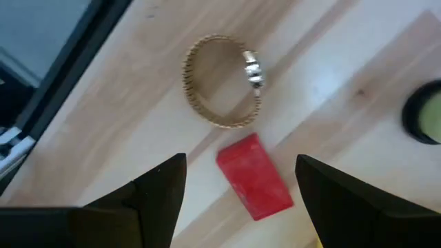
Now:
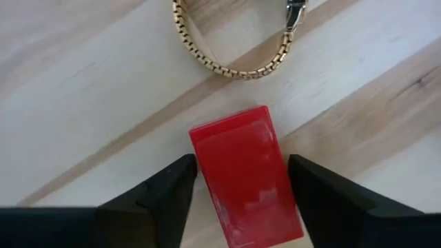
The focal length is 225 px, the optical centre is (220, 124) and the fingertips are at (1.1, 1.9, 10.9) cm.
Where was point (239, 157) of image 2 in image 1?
[245, 169]
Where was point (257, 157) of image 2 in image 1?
[257, 166]
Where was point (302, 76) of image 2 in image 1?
[277, 110]
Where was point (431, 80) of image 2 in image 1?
[369, 89]
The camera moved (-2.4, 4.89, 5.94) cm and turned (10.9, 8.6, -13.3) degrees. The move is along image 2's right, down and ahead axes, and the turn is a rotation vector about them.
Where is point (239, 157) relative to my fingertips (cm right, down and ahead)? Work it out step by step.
Match in image 1: (245, 169)
Lens distortion: small
Without the rotation = (245, 169) rotated by (-10.9, -8.6, 13.3) degrees = (195, 216)
Shift in y = 216 - 157 = 59 px
Pixels from centre = 216 - 124 = 92 px
Depth = (focal length * move down - pixels from centre * move ahead) / shift = (225 * 4.89 - 92 * 5.94) / 59 = (1100.25 - 546.48) / 59 = 553.77 / 59 = 9.4 cm
Right of the camera = (x - centre x) * depth / focal length = (239 - 220) * 9.4 / 225 = 0.8 cm
Down from the camera = (y - centre y) * depth / focal length = (157 - 124) * 9.4 / 225 = 1.4 cm
Offset = (right, down, depth) - fingertips = (0.8, 1.4, 9.4) - (1.1, 1.9, 10.9) = (-0.3, -0.5, -1.5) cm
Between the fingers? yes
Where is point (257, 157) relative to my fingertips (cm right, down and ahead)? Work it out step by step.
Match in image 1: (257, 166)
Lens distortion: small
Without the rotation = (257, 166) rotated by (-10.9, -8.6, 13.3) degrees = (208, 215)
Shift in y = 215 - 157 = 58 px
Pixels from centre = 215 - 124 = 91 px
Depth = (focal length * move down - pixels from centre * move ahead) / shift = (225 * 4.89 - 91 * 5.94) / 58 = (1100.25 - 540.54) / 58 = 559.71 / 58 = 9.7 cm
Right of the camera = (x - centre x) * depth / focal length = (257 - 220) * 9.7 / 225 = 1.6 cm
Down from the camera = (y - centre y) * depth / focal length = (157 - 124) * 9.7 / 225 = 1.4 cm
Offset = (right, down, depth) - fingertips = (1.6, 1.4, 9.7) - (1.1, 1.9, 10.9) = (0.5, -0.5, -1.2) cm
Between the fingers? yes
